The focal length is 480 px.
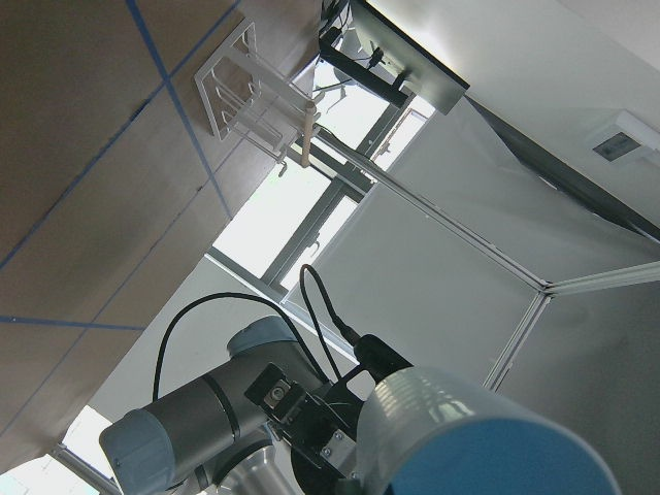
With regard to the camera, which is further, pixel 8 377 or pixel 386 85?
pixel 386 85

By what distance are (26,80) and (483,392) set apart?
19.41 inches

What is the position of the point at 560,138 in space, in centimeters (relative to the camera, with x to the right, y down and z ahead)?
(136.7, -66.4, 284.9)

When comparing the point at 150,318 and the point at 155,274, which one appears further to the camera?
the point at 150,318

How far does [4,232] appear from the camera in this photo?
55.9cm

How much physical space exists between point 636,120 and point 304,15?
6.975 ft

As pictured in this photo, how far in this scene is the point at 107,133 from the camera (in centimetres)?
61.8

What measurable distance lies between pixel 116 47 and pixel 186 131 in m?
0.279

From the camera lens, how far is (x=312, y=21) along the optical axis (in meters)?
1.003

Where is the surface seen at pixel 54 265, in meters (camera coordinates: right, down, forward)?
(-0.406, 0.022, 0.704)

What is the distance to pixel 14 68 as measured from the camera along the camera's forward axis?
0.431m

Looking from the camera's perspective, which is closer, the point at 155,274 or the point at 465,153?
the point at 155,274

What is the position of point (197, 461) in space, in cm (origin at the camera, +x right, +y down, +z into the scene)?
(-12.7, 20.2, 45.8)

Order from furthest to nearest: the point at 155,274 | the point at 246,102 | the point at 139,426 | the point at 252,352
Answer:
1. the point at 155,274
2. the point at 246,102
3. the point at 252,352
4. the point at 139,426

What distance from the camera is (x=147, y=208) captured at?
0.864 meters

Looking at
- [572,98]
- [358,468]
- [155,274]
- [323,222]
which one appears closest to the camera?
[358,468]

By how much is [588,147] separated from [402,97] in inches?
78.50

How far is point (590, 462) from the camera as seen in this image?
0.468ft

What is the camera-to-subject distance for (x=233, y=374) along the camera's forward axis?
49.1 cm

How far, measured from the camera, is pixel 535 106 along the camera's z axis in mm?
2745

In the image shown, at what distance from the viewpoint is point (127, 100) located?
61.1 centimetres

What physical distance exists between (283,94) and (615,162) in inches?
101.86

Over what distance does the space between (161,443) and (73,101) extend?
37.3 centimetres
